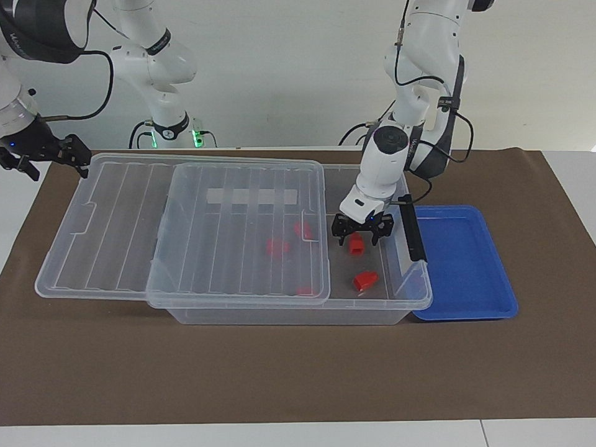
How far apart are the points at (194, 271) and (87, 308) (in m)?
0.342
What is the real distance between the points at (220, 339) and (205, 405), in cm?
14.0
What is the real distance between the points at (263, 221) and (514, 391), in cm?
66.2
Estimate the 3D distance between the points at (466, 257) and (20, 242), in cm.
119.3
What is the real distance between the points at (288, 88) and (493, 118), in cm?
108.4
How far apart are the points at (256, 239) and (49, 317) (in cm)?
53.7
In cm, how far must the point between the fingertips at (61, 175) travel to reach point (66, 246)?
15.8
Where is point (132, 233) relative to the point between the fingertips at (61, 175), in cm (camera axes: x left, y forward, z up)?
-10.2, 8.8, -11.4
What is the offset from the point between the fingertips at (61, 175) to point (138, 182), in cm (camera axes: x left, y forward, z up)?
-8.2, 17.1, 0.5
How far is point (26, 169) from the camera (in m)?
0.702
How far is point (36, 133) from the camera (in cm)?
60.6
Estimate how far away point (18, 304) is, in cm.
91.9
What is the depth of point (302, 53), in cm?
164.5
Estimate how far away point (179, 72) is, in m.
1.102
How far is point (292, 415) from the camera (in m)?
0.789
